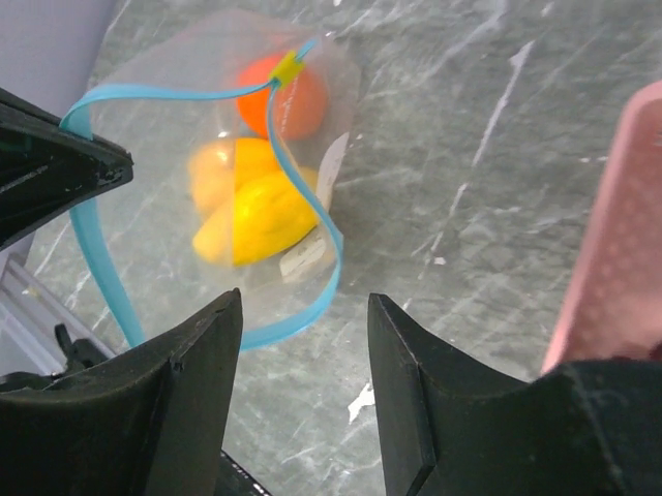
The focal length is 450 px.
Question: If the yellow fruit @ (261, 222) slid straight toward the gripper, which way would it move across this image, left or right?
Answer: right

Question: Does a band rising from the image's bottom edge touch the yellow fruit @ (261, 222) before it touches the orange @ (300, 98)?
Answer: yes

